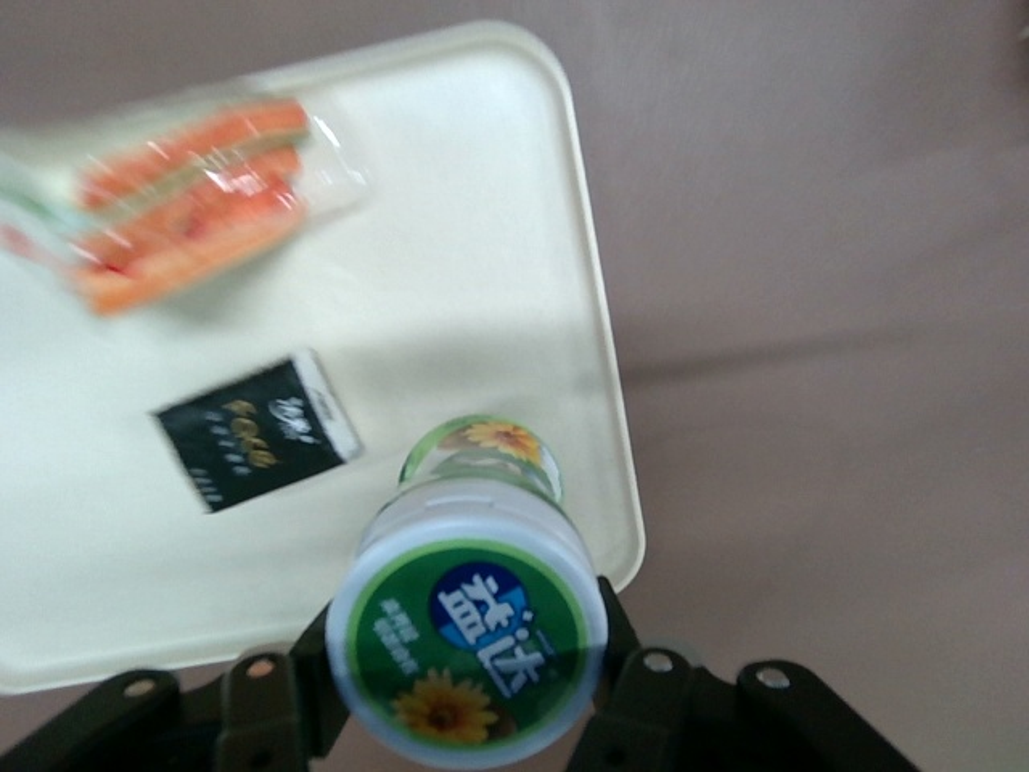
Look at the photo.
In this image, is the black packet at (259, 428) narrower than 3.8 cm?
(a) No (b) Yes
a
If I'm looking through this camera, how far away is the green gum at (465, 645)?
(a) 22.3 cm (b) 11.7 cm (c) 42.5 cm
b
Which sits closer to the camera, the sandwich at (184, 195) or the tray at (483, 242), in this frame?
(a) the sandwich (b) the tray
a
